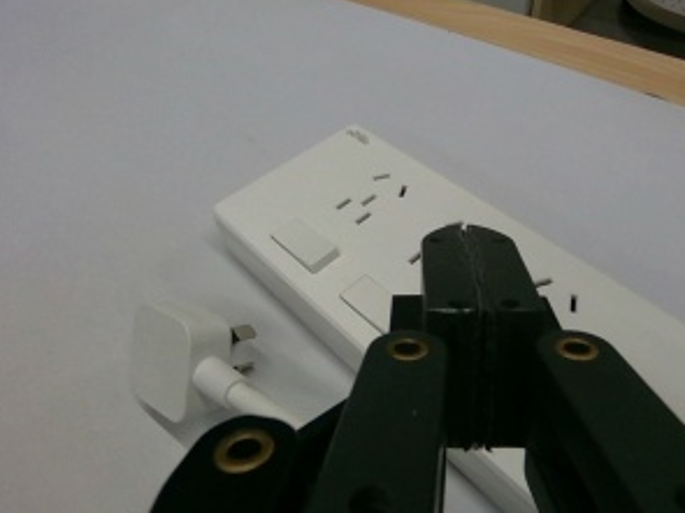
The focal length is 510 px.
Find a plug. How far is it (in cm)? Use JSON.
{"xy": [189, 381], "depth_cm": 16.1}
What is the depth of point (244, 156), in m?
0.280
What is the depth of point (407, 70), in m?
0.337
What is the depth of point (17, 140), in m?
0.294
